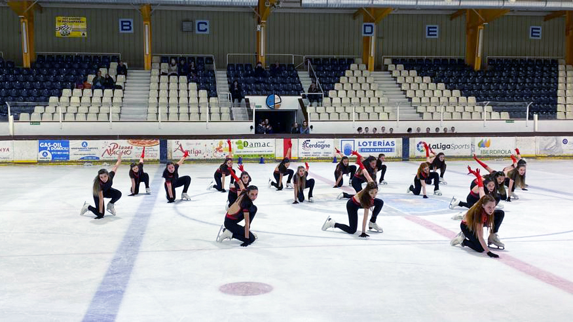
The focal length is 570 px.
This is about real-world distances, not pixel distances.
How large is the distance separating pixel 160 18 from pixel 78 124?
13.4 metres

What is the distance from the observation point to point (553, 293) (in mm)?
7258

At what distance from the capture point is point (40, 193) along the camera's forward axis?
16.7m

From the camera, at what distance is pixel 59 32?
122 ft

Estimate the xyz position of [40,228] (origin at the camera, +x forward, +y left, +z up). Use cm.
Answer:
(1156, 498, -136)

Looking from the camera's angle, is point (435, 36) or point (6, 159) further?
point (435, 36)

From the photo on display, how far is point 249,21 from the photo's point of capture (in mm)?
39156

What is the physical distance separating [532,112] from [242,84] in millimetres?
16567

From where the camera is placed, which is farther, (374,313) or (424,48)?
(424,48)

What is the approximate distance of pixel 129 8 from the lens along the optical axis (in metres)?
37.1

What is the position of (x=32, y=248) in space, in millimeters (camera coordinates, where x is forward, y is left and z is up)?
(9742, 4331, -1490)

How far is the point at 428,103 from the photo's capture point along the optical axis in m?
32.3

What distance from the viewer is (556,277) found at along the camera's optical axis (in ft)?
26.2

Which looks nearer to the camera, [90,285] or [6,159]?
[90,285]

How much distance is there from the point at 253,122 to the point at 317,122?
142 inches

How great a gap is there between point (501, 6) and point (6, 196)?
28.2m

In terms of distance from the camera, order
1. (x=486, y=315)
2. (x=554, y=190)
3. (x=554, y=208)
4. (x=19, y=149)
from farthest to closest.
(x=19, y=149) > (x=554, y=190) > (x=554, y=208) > (x=486, y=315)

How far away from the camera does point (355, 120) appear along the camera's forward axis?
30516 millimetres

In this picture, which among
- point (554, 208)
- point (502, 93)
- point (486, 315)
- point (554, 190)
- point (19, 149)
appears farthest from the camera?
point (502, 93)

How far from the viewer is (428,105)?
32094mm

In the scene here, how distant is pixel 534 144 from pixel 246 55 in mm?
19366

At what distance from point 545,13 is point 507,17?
2728mm

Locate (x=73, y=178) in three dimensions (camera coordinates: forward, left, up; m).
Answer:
(20.58, 7.66, -0.65)
